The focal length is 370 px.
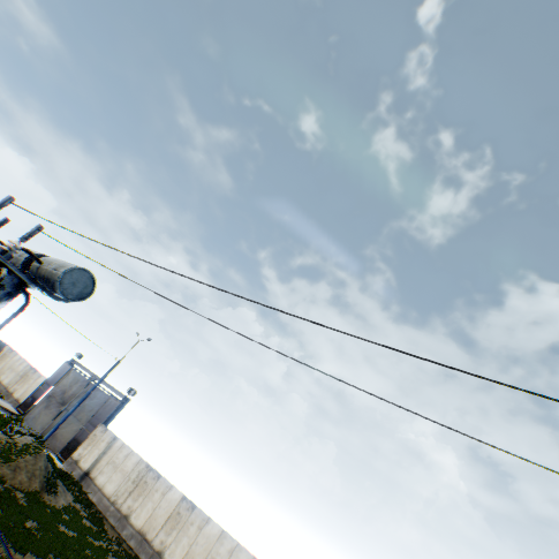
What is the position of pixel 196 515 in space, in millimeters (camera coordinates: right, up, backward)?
(-4657, -13569, -20604)

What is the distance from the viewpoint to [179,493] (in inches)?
868

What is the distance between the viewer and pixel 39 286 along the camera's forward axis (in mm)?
8668

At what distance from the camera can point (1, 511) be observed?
49.9ft

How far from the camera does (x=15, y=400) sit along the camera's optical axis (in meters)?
35.8

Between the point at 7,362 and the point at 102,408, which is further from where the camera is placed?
the point at 7,362

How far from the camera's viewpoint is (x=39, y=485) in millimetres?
19820

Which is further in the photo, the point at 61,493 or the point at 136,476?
the point at 136,476

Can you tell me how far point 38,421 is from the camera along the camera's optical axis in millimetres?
32584

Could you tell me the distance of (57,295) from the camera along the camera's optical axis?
8.88 metres

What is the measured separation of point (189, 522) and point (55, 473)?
26.4 feet

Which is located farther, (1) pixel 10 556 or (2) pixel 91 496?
(2) pixel 91 496

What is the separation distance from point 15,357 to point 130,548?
95.8ft

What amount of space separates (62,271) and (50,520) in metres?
15.7

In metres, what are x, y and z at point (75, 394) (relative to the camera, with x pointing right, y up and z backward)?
(-17.75, -10.33, -33.27)

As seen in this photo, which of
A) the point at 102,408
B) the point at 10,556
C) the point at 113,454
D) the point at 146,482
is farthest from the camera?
the point at 102,408

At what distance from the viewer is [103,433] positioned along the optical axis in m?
28.2

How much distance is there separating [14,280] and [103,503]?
22.0 metres

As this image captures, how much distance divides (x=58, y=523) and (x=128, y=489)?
6.08 metres

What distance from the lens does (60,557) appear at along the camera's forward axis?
14817mm

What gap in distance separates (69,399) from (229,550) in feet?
71.0

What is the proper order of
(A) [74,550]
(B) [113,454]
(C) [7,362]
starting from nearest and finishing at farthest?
(A) [74,550], (B) [113,454], (C) [7,362]

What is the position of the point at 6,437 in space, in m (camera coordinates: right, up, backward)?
(-14.84, -8.77, -20.87)
